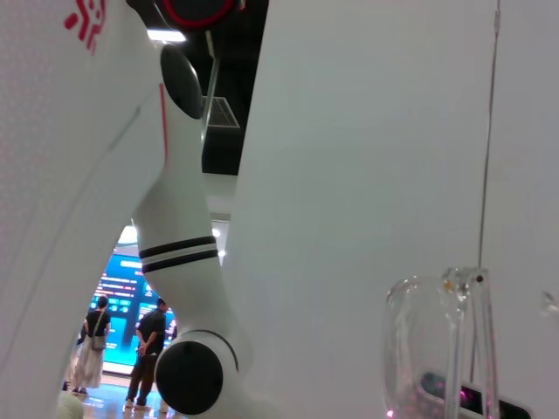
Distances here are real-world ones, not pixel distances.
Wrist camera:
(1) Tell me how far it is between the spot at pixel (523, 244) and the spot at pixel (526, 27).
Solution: 363 mm.
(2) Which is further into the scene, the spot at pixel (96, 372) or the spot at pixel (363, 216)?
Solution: The spot at pixel (96, 372).
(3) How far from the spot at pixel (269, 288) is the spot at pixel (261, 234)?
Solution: 89 mm.
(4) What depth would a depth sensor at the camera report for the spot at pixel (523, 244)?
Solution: 759 mm.
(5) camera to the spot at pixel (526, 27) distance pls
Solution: 861 mm.
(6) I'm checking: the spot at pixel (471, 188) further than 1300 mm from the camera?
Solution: No.
